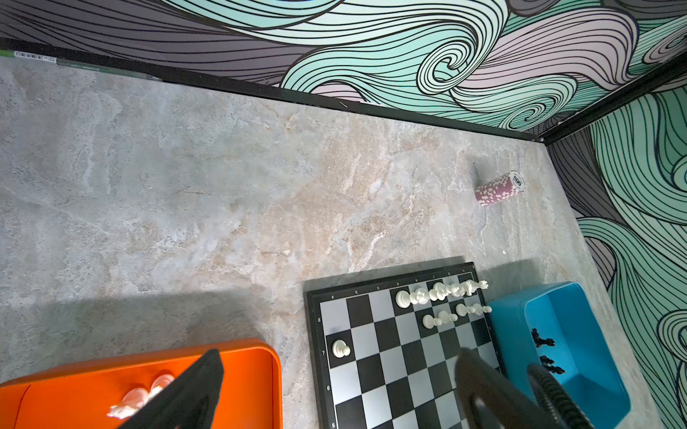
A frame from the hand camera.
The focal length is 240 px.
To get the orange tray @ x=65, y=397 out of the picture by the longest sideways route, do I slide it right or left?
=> right
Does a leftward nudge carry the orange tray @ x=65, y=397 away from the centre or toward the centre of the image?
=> away from the centre
